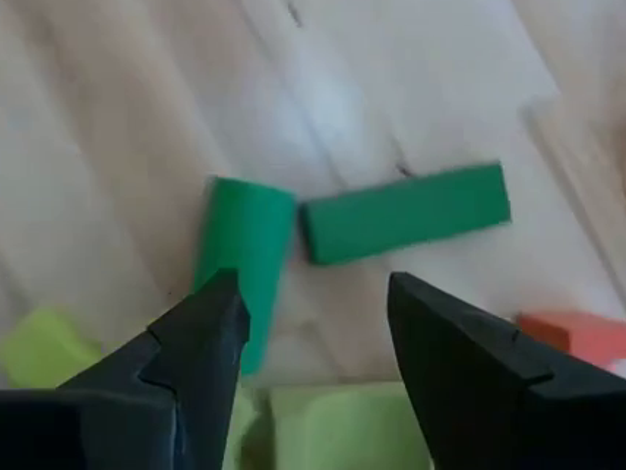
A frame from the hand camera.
How wide does the green bar @ (370, 221) measure, in cm? Answer: ~2.3 cm.
What's the range from the camera to the green bar @ (370, 221), in cm? Answer: ~16.9 cm.
How long is the green bar @ (370, 221), measured along its longest visible side, in cm? Answer: ~7.6 cm.
Using depth, how far is the green cylinder @ (250, 213) from the green bar @ (370, 221), in cm? Answer: ~4.5 cm.
